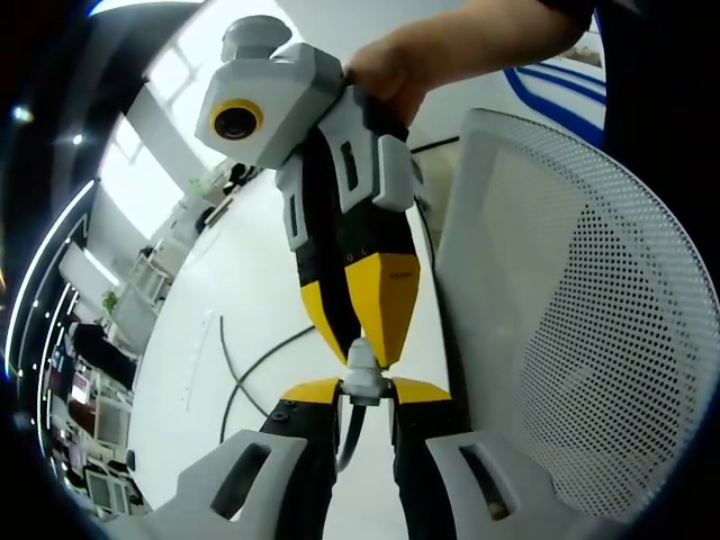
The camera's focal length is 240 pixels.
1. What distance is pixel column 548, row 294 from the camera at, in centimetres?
14.4cm
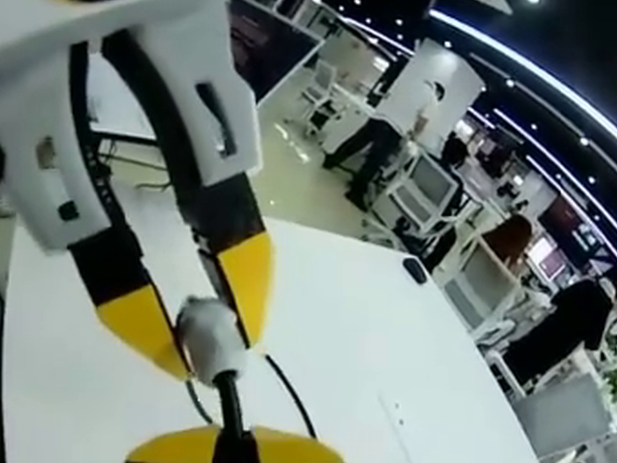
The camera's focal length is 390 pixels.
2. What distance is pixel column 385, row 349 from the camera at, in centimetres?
73.9cm
